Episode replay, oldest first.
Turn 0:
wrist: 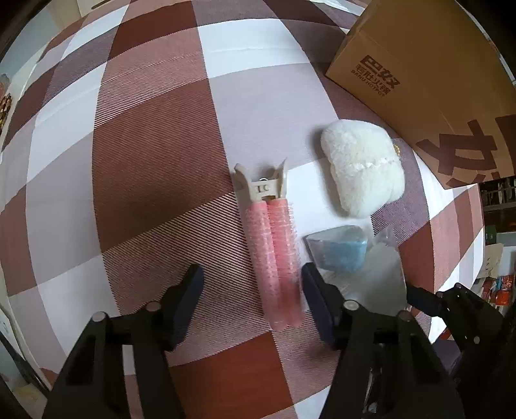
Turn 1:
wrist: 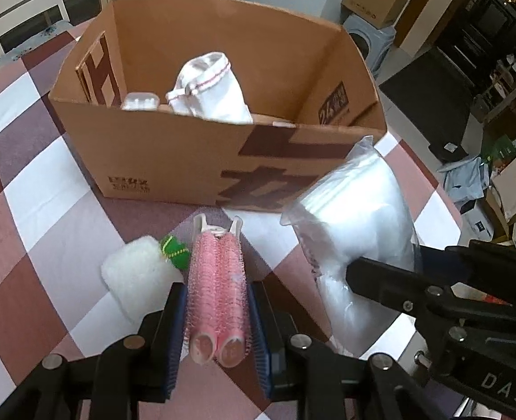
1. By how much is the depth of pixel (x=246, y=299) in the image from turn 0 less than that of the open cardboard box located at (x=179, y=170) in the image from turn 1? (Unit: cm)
8.0 centimeters
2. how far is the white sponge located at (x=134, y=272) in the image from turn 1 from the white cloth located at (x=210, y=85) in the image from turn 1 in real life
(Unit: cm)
17.1 centimeters
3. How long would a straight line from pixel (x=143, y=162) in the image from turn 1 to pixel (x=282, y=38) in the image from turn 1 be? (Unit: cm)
18.4 centimeters
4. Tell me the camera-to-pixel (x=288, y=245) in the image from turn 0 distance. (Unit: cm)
11.0 centimeters
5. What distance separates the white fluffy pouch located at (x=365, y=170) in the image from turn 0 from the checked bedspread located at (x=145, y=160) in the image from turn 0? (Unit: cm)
15.0 centimeters
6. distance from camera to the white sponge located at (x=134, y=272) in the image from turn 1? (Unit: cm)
21.8 centimeters
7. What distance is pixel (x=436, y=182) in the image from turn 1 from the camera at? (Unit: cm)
41.0 centimeters
